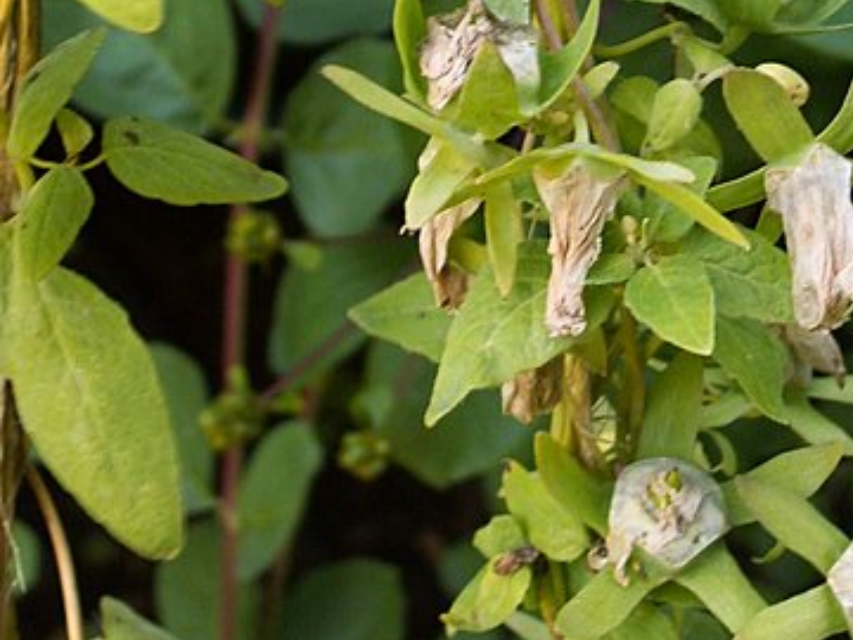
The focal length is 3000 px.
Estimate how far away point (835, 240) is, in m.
0.388
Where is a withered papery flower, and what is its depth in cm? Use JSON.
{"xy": [818, 235], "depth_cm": 38.9}
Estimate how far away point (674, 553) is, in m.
0.403
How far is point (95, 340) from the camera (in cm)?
41.9
